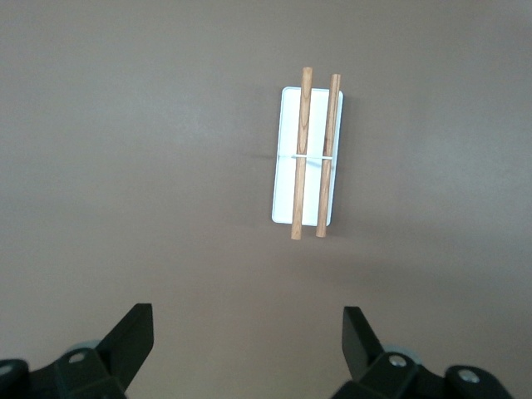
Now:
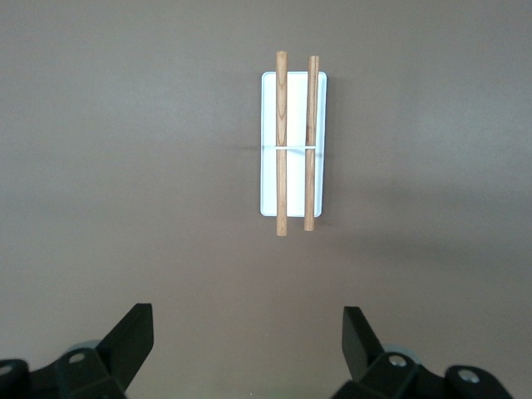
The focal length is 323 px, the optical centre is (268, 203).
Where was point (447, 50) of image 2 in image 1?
[454, 79]
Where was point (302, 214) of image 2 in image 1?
[313, 221]
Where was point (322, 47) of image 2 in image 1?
[340, 68]
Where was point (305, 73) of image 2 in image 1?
[325, 90]
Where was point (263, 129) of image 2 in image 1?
[280, 139]
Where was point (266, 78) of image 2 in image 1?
[286, 92]
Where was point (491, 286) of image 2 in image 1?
[488, 303]
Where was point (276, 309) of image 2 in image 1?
[279, 315]
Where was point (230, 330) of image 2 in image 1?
[233, 334]
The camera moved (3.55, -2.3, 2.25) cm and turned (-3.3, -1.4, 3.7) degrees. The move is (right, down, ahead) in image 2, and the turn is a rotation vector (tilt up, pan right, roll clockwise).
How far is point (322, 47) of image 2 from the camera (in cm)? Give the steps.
Match in image 1: (340, 68)
Lens distortion: small
Without the rotation = (340, 68) rotated by (3.3, 1.4, -3.7) degrees = (341, 40)
Parallax in x = 341 − 322 = 19 px
Pixels from centre = 341 − 268 = 73 px
Depth = (focal length × move right − pixels from centre × move ahead) / parallax = (323 × 3.55 − 73 × 2.25) / 19 = (1146.65 − 164.25) / 19 = 982.4 / 19 = 51.7 cm
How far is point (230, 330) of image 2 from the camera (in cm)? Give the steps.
Match in image 1: (233, 334)
Lens distortion: small
Without the rotation = (233, 334) rotated by (3.3, 1.4, -3.7) degrees = (249, 314)
Parallax in x = 249 − 230 = 19 px
Pixels from centre = 249 − 268 = -19 px
Depth = (focal length × move right − pixels from centre × move ahead) / parallax = (323 × 3.55 − (-19) × 2.25) / 19 = (1146.65 − (-42.75)) / 19 = 1189.4 / 19 = 62.6 cm
